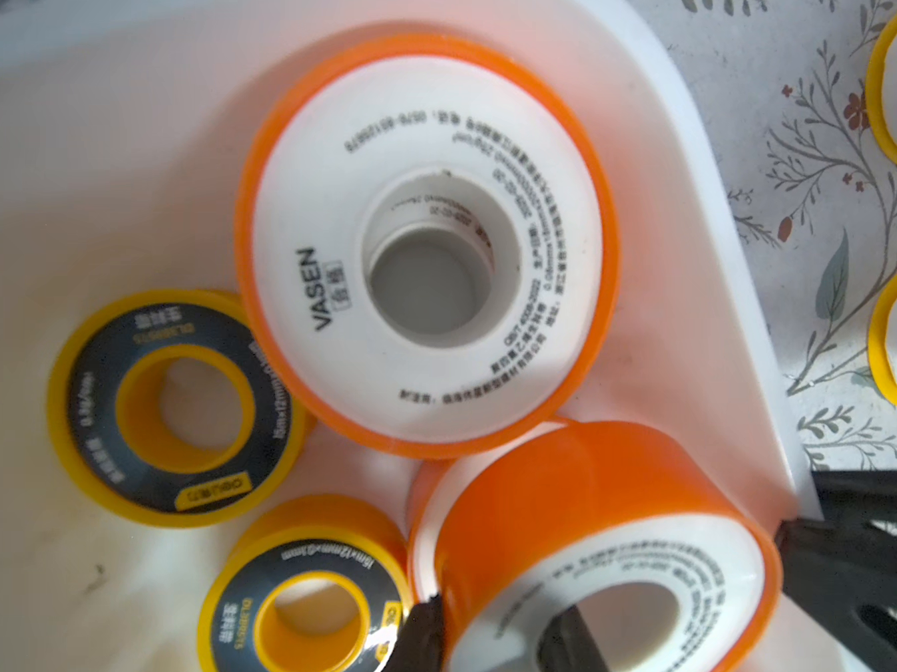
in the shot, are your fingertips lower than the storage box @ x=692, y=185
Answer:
yes
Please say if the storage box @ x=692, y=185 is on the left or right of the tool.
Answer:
right
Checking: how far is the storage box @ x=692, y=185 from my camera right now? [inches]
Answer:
3.3
